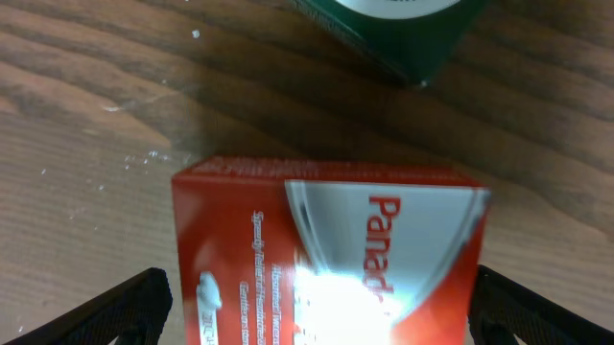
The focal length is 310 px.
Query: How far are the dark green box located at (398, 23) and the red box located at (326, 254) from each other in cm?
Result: 6.3 cm
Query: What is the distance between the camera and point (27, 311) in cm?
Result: 14.0 cm
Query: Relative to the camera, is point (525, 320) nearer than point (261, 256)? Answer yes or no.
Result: yes
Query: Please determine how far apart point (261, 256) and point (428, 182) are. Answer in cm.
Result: 5.1 cm
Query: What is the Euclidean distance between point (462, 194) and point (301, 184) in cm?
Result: 4.3 cm
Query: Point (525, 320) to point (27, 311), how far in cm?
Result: 19.3 cm
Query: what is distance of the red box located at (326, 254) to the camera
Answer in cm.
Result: 8.7 cm
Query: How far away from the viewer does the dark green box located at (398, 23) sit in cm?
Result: 7.6 cm
